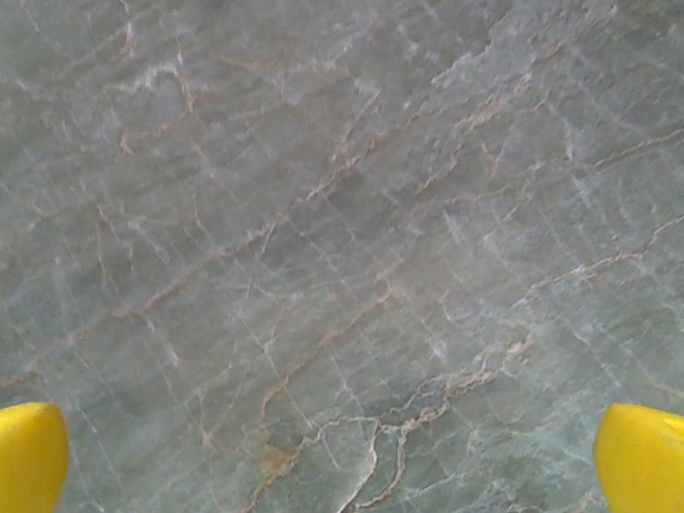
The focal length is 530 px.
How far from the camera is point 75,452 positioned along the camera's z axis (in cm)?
18.1

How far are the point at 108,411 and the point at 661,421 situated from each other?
16.7 cm

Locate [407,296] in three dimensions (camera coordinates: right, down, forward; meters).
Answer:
(0.022, 0.014, 0.184)

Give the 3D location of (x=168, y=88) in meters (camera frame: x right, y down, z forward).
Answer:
(-0.074, -0.072, 0.220)

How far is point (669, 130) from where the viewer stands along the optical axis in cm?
19.1

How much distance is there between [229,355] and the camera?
7.28 inches

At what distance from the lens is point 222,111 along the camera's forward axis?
214 mm

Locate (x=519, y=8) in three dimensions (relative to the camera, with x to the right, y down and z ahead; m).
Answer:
(0.073, -0.102, 0.213)

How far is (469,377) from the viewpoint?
6.86 inches

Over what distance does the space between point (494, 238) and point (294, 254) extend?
0.071 metres

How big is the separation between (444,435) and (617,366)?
0.059 metres

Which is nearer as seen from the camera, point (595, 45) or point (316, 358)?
point (316, 358)

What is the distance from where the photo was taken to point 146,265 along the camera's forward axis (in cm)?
19.8

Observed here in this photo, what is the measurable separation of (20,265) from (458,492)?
180mm

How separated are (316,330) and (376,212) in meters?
0.048

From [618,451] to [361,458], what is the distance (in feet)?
0.312

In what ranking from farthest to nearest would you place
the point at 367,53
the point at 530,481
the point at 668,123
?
the point at 367,53, the point at 668,123, the point at 530,481

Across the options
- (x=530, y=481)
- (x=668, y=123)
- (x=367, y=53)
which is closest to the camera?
(x=530, y=481)

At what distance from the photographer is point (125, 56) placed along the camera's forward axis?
8.98 inches

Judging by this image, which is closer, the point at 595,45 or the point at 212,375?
the point at 212,375

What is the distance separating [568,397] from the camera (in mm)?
169

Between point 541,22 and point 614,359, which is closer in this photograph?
point 614,359

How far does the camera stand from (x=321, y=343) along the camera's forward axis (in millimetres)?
183
